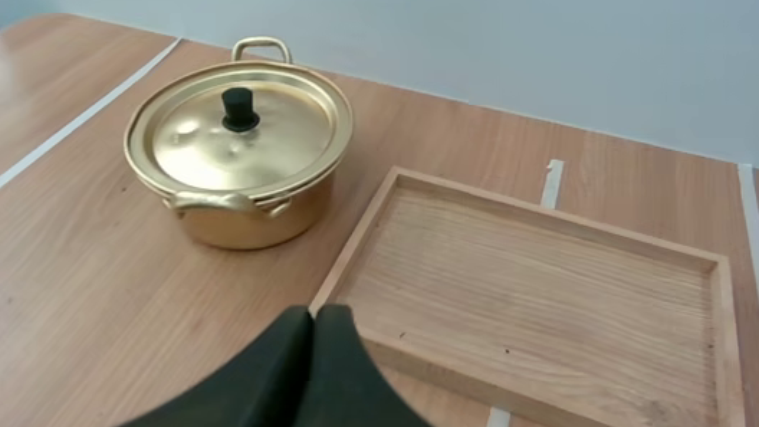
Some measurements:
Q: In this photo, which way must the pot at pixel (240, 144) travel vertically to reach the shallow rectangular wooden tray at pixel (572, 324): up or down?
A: Down.
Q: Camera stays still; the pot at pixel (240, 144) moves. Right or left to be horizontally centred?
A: Right.
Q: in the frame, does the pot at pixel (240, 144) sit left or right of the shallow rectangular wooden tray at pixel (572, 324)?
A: Left.
